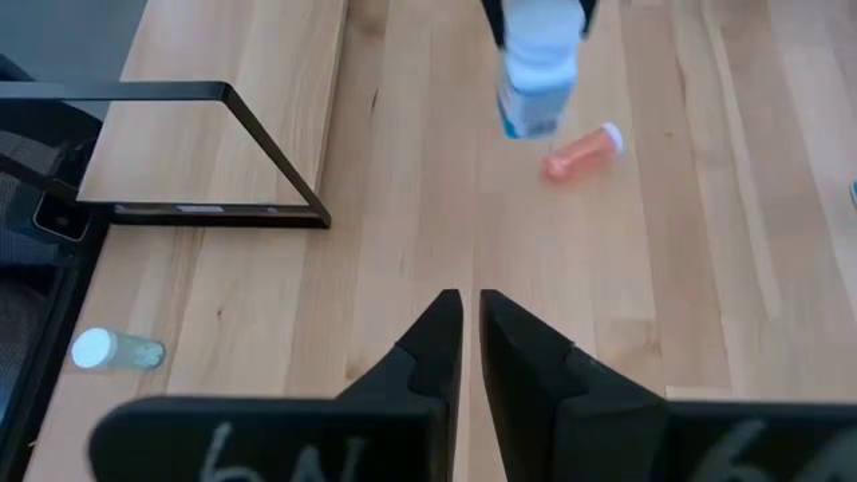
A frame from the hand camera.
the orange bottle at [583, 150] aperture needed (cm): 3
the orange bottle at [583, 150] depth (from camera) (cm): 38
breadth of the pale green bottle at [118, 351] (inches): 1
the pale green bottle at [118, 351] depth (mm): 294
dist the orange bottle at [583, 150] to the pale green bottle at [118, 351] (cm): 39
